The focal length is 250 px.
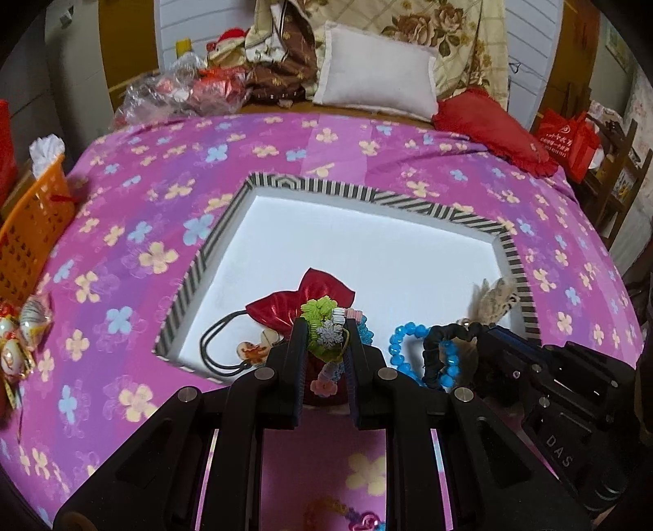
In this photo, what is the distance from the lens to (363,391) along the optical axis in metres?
0.072

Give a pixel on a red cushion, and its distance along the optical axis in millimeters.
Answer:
(489, 130), 512 millimeters

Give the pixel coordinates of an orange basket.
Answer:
(28,241)

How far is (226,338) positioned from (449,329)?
18.7 centimetres

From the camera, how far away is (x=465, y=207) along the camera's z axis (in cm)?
33.4

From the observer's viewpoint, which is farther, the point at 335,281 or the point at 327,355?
the point at 335,281

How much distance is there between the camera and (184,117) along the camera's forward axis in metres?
0.519

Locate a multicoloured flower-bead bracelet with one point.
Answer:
(332, 324)

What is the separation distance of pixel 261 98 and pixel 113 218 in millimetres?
573

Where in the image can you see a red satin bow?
(302, 297)

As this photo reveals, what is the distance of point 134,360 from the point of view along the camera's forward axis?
0.172 m

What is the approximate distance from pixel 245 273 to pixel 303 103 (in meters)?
0.663

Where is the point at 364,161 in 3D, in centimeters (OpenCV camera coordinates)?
(6.2, -15.8, 35.0)

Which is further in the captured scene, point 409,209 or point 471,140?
point 471,140

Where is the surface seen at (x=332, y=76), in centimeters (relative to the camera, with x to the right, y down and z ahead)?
(2.9, -59.4, 62.1)

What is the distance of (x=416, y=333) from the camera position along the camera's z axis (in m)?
0.201

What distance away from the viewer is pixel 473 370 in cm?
16.2

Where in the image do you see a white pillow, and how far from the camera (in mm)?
(376, 72), 603 mm

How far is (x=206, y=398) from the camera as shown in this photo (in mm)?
68

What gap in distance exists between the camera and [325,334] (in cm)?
11.7

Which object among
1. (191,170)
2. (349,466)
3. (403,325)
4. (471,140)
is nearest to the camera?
(349,466)

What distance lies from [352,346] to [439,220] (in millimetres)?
242

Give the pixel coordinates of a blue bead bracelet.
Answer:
(402, 347)
